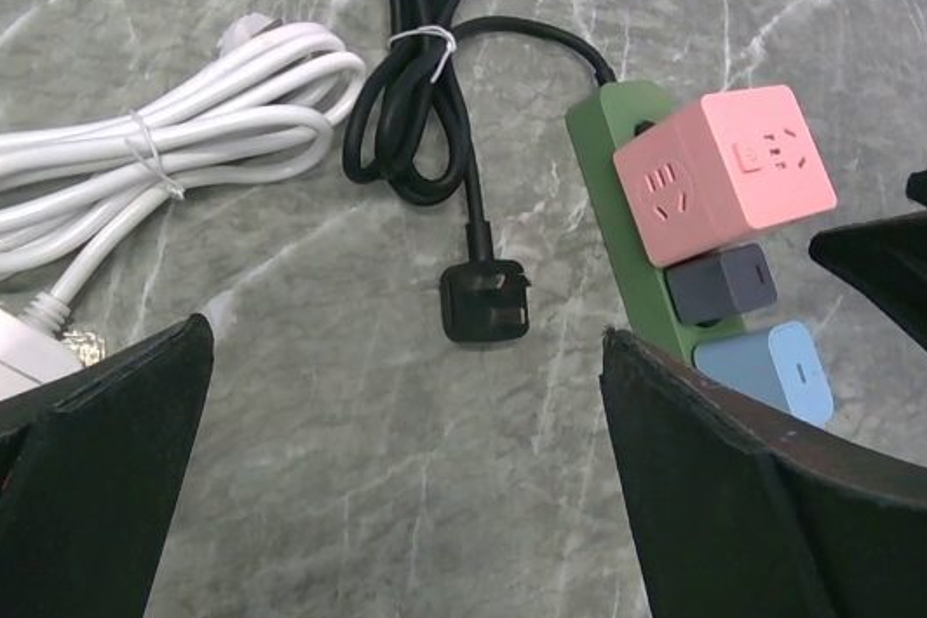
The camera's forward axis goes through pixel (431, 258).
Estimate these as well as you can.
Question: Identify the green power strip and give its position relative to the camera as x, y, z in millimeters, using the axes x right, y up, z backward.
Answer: [91, 62, -334]

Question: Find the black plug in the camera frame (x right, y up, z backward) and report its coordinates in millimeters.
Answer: [23, -19, -288]

